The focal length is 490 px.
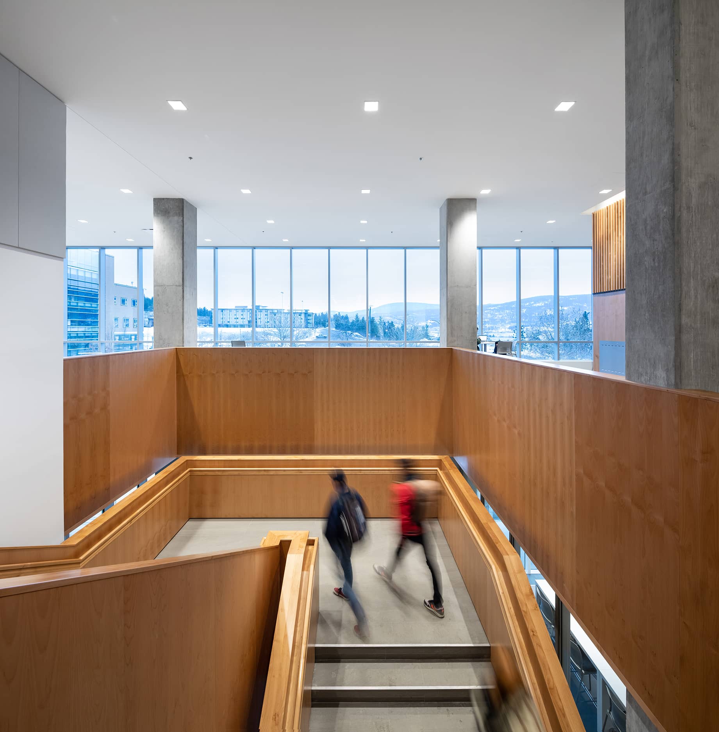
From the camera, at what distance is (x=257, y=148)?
6.51 meters

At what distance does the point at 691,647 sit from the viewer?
210 centimetres

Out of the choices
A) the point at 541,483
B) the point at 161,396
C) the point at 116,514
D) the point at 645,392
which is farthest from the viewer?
the point at 161,396

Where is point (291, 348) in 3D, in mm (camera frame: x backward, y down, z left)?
(-8055, -284, 1110)

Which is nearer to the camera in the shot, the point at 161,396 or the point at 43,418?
the point at 43,418

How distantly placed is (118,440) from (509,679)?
481 centimetres

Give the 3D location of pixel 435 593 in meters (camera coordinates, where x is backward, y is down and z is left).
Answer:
(-5.24, 2.42, -0.81)

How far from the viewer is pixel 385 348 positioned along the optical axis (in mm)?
7977

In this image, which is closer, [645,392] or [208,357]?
[645,392]

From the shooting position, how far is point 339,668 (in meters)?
4.72

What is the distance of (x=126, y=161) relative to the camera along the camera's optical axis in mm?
7105

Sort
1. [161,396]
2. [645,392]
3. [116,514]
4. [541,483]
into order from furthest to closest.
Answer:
[161,396], [116,514], [541,483], [645,392]

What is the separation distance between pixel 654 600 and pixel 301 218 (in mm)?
9544

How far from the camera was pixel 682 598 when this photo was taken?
2.16 metres

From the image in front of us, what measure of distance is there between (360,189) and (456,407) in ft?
13.2

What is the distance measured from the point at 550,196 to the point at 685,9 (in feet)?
22.2

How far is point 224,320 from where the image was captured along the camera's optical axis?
1434 centimetres

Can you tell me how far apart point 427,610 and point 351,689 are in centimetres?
122

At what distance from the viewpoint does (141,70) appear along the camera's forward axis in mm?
4590

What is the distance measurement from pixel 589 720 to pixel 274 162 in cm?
765

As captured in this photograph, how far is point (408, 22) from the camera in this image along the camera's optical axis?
3.87 metres

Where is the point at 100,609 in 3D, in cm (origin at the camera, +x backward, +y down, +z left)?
(-150, 74, 79)

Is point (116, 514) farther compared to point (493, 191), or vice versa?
point (493, 191)
